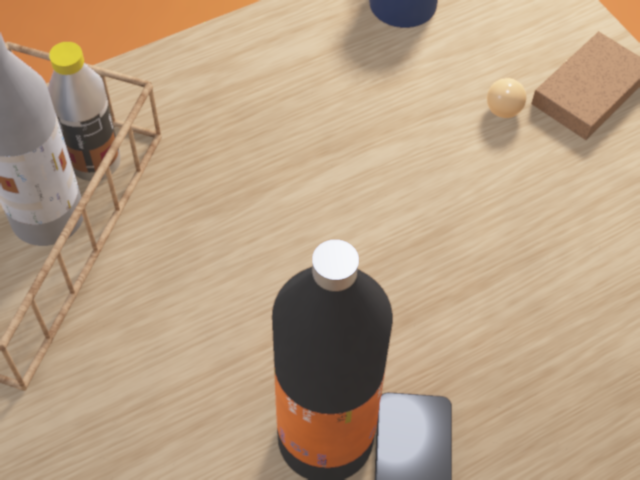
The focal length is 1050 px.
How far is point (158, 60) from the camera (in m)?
1.19
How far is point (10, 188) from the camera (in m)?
0.97
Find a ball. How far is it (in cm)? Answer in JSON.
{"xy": [506, 98], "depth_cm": 112.4}
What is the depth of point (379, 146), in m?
1.13
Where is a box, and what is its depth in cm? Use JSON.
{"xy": [589, 85], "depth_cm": 115.2}
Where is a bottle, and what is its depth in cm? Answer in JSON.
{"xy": [329, 364], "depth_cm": 73.2}
